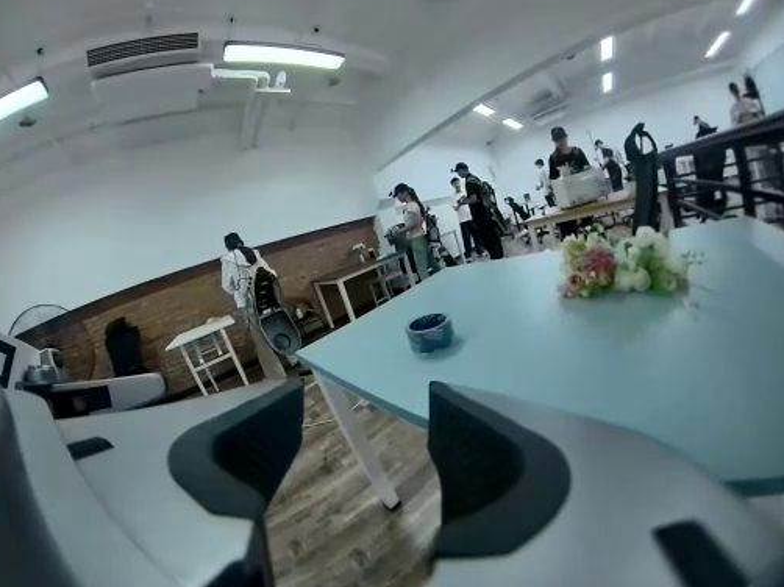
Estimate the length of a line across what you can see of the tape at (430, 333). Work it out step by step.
Physical span ≈ 8.6 cm
Edges: (408, 340), (453, 326)
Span in pixels = √((453 − 408)² + (340 − 326)²) = 47 px
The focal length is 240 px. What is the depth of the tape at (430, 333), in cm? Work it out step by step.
Depth = focal length × physical span / span in pixels = 240 × 8.6 / 47 = 43.9 cm
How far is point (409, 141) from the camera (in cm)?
302.1
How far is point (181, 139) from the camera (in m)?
2.40
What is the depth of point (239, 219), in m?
2.78
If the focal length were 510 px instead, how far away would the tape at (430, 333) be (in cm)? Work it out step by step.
Depth = focal length × physical span / span in pixels = 510 × 8.6 / 47 = 93.3 cm
